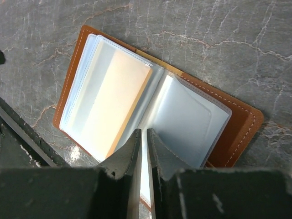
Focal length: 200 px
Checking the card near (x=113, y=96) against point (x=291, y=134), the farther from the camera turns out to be the card near (x=113, y=96).
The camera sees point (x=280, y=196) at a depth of 3.0 centimetres.
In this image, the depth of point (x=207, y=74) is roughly 13.1 centimetres.
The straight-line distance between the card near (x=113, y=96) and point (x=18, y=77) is 21.3 centimetres.
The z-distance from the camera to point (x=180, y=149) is 13.7 centimetres.
